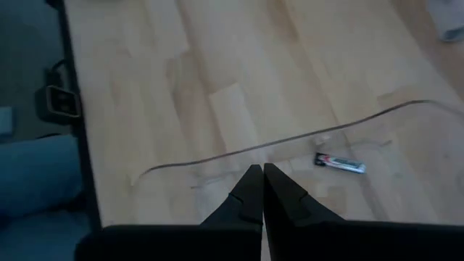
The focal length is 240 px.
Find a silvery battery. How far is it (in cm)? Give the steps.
Location: (339, 163)
Edges: (315, 158), (365, 168)
Size in pixels = sqrt((365 - 315)**2 + (168 - 158)**2) = 51 px
True size ~ 4.9 cm
Distance = focal length * true size / size in pixels = 240 * 4.9 / 51 = 23.1 cm
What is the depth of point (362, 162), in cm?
24.8
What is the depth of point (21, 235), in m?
0.573
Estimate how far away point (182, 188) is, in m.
0.294
